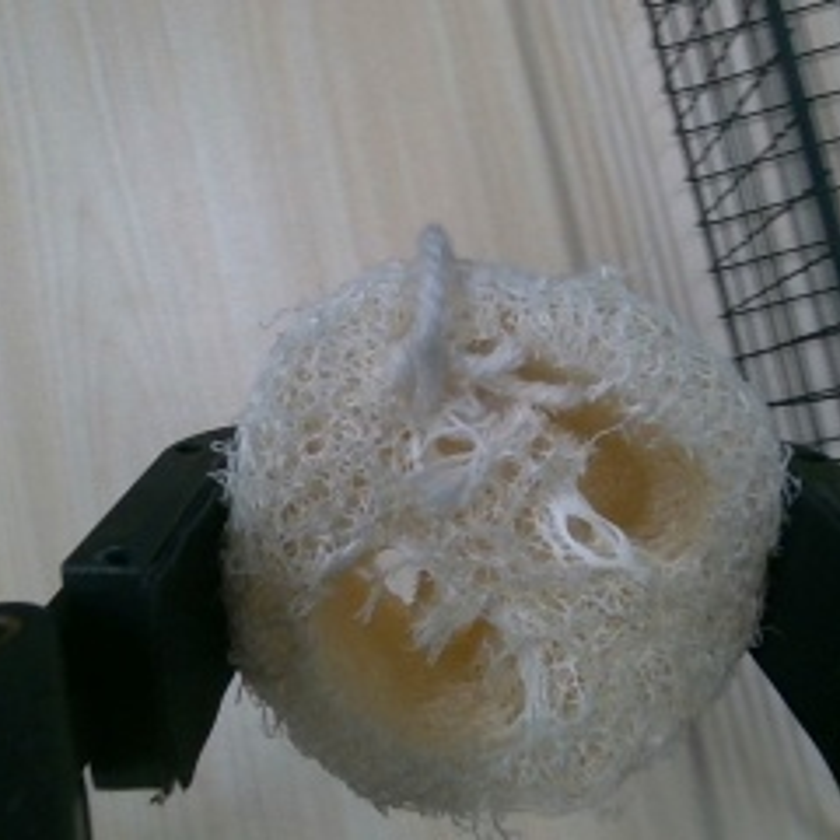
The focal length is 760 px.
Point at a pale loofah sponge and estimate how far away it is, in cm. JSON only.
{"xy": [502, 481], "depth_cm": 6.5}
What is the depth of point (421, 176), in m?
0.22
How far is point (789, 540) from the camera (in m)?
0.08
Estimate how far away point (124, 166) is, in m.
0.23
